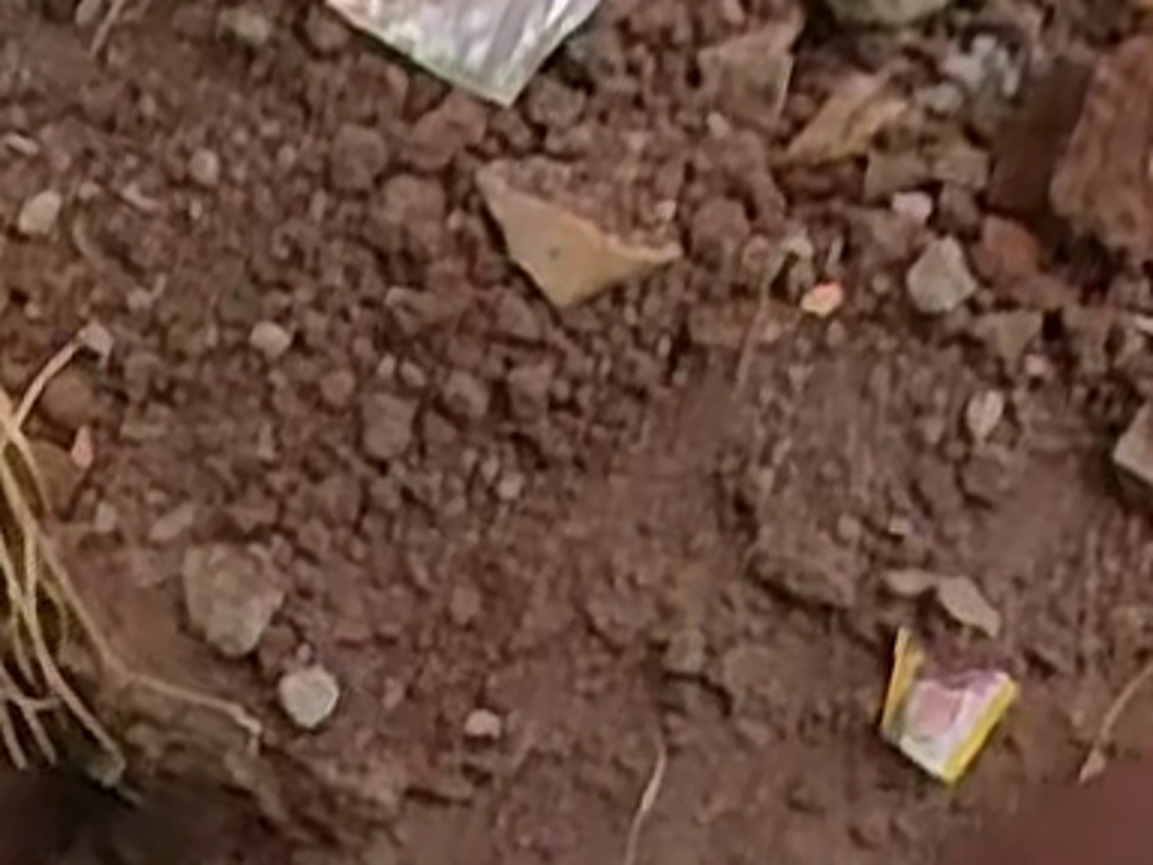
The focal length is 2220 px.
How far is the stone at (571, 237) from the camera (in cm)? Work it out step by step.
Opposite edges: (475, 176), (673, 261)
Real span ~ 6.4 cm
Span in the image = sqrt((673 - 475)**2 + (261 - 176)**2) = 215 px
Distance from the camera = focal length * real span / span in the image = 2220 * 6.4 / 215 = 66.1 cm
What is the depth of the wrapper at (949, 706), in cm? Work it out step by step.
Opposite edges: (892, 643), (1018, 696)
Real span ~ 3.8 cm
Span in the image = sqrt((1018 - 892)**2 + (696 - 643)**2) = 137 px
Distance from the camera = focal length * real span / span in the image = 2220 * 3.8 / 137 = 61.6 cm
